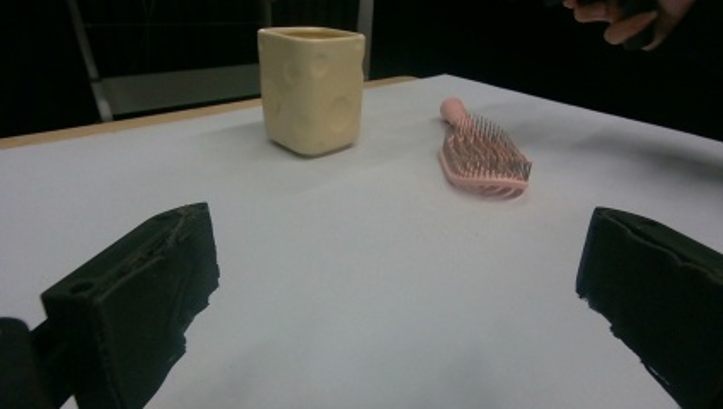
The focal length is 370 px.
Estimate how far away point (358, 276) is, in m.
0.227
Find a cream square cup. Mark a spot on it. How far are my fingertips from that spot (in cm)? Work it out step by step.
Where the fingertips would meet: at (392, 229), depth: about 11.4 cm
Cream square cup: at (309, 55), depth: about 31.4 cm
Ahead = object depth - fingertip depth = 31.4 - 11.4 = 20.0 cm
Right of the fingertips: about -5.4 cm
Down from the fingertips: about -13.5 cm
Total distance = sqrt(ahead^2 + right^2 + down^2) = sqrt(20.0^2 + (-5.4)^2 + (-13.5)^2) = 24.7 cm
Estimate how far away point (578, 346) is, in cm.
19.1
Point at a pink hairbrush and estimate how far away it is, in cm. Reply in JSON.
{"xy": [485, 166], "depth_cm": 34.2}
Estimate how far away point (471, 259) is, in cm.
24.8
